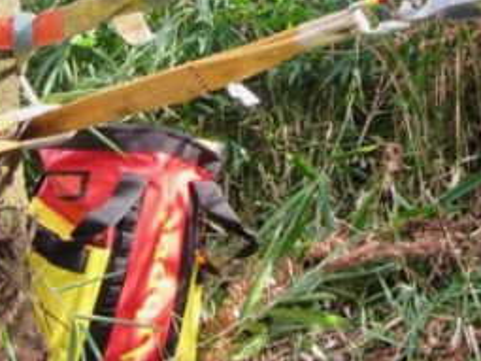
the red and yellow bag observed depth:
1.6 metres
distance from camera to the webbing sling loop located at x=72, y=112:
1.5 metres
d(the red and yellow bag located at x=123, y=252, the webbing sling loop located at x=72, y=112):
0.2 metres
